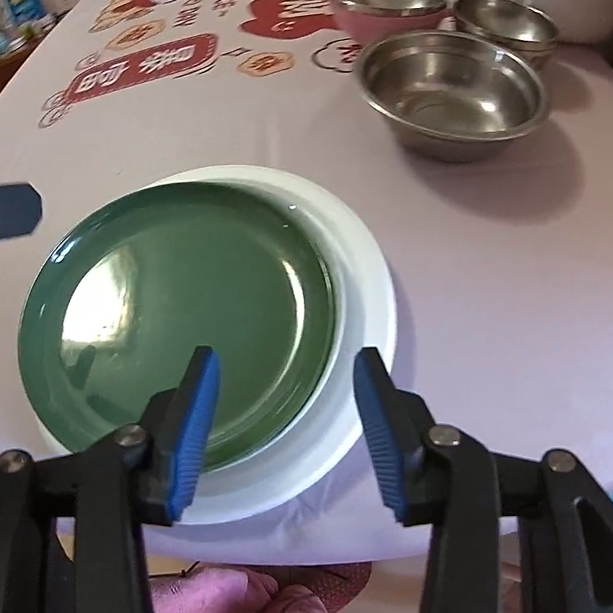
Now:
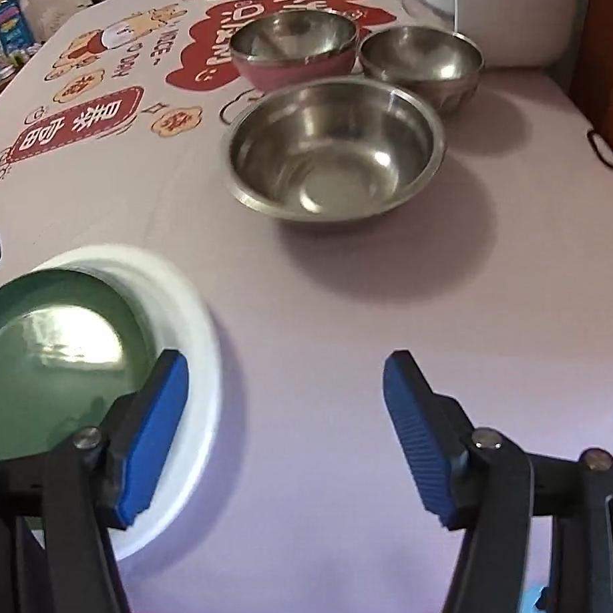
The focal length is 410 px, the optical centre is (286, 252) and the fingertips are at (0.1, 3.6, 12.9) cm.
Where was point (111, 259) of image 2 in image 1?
[236, 176]
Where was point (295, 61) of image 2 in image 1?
[394, 12]
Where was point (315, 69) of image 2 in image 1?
[413, 22]
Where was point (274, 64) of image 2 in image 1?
[376, 12]
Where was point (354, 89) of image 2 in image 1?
[463, 41]
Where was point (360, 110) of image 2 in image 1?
[469, 60]
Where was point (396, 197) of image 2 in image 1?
[514, 132]
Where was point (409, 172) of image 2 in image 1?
[517, 116]
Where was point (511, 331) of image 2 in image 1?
[608, 249]
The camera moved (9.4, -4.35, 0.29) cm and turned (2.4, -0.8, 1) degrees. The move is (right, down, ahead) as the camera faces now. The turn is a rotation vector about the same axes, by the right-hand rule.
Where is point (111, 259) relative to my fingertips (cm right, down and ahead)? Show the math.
Match in image 1: (236, 176)
Lens distortion: too large to triangulate
Depth by eye ≈ 27.4 cm
Right of the camera ≈ -12.5 cm
Down from the camera ≈ 0.5 cm
Offset = (right, down, depth) - fingertips = (-12.5, 0.5, 27.4) - (0.1, 3.6, 12.9) = (-12.6, -3.1, 14.5) cm
Is that point where the fingertips would close? no
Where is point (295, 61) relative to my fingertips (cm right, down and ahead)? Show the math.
Match in image 1: (394, 12)
Lens distortion: too large to triangulate
Depth by eye ≈ 30.7 cm
Right of the camera ≈ 0.7 cm
Down from the camera ≈ -15.4 cm
Offset = (right, down, depth) - fingertips = (0.7, -15.4, 30.7) - (0.1, 3.6, 12.9) = (0.6, -19.0, 17.8) cm
Is that point where the fingertips would close? no
